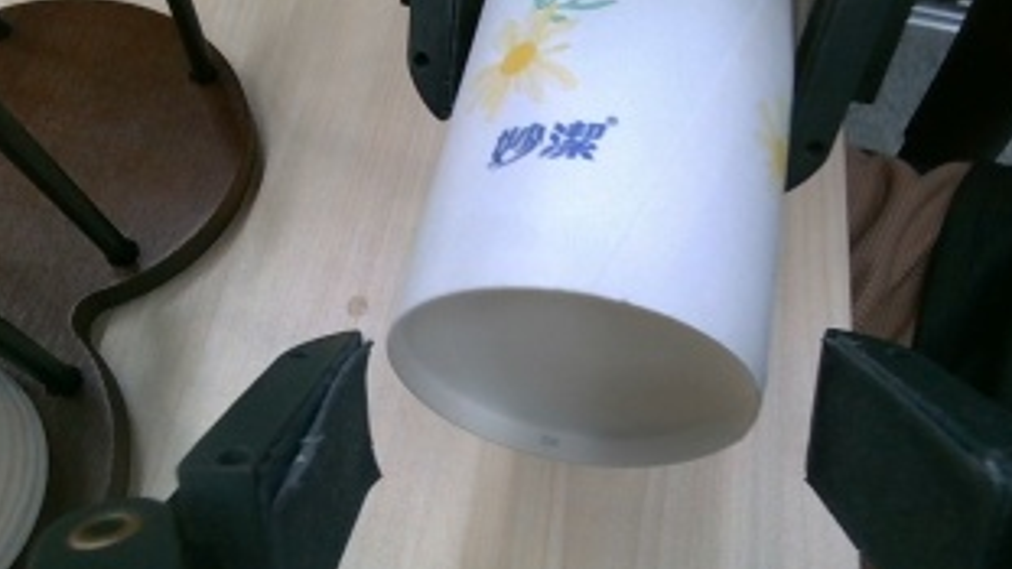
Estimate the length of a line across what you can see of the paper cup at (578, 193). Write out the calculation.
Actual span ≈ 4.6 cm
Edges: (438, 181), (775, 210)
Apparent span = √((775 - 438)² + (210 - 181)²) = 338 px
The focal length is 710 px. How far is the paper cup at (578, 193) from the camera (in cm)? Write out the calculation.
Depth = focal length × actual span / apparent span = 710 × 4.6 / 338 = 9.7 cm
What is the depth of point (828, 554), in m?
0.192
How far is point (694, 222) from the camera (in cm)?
8.6
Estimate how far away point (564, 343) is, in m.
0.093
